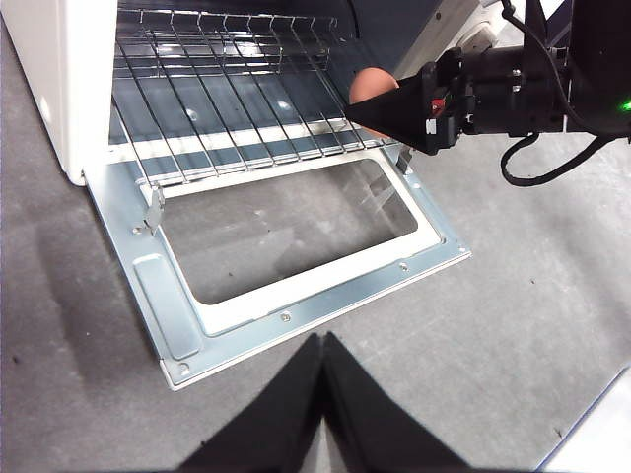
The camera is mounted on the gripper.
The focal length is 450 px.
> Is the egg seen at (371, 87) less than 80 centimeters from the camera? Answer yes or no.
Yes
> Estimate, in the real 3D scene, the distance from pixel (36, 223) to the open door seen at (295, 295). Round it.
19 centimeters
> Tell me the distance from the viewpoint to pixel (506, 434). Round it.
39 centimeters
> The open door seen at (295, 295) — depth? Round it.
33 centimeters
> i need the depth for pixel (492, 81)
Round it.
30 centimeters
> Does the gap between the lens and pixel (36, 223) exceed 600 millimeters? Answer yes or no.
No
